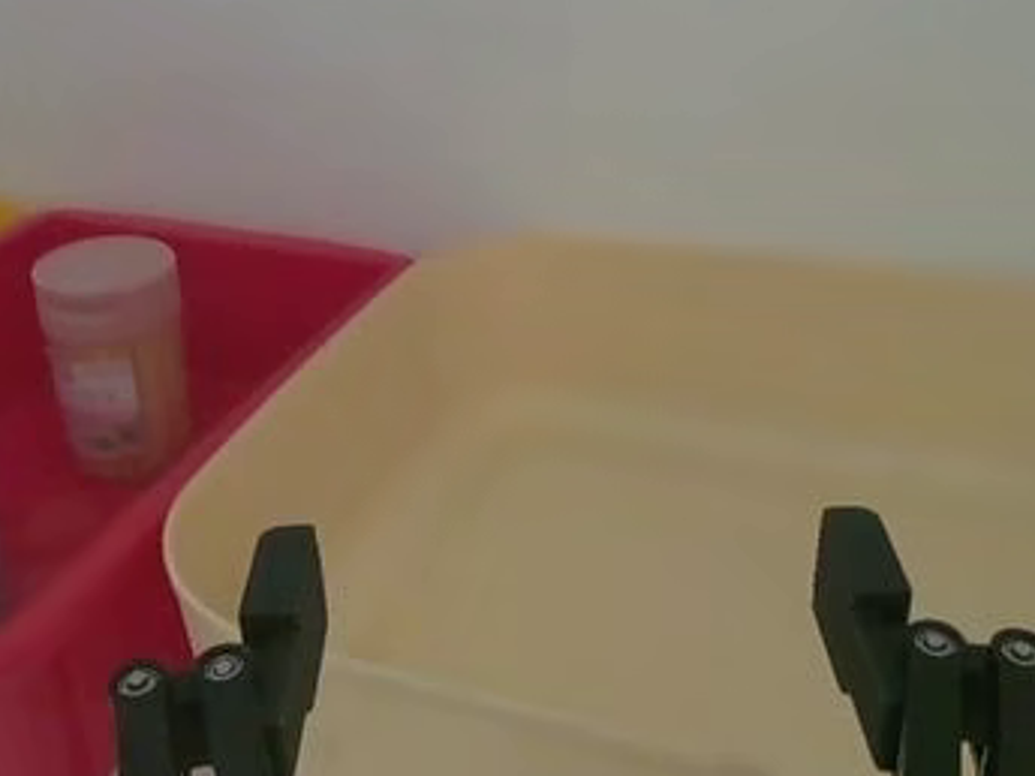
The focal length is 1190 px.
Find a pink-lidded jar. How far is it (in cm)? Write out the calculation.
Pixel: (106, 290)
Edge pixels: (53, 369), (181, 348)
Span in the image = √((181 − 53)² + (369 − 348)²) = 130 px
True span ≈ 4.5 cm
Distance = focal length × true span / span in the image = 1190 × 4.5 / 130 = 41.2 cm
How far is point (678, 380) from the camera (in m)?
0.476
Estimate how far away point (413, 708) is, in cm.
23.6
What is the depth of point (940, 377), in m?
0.445
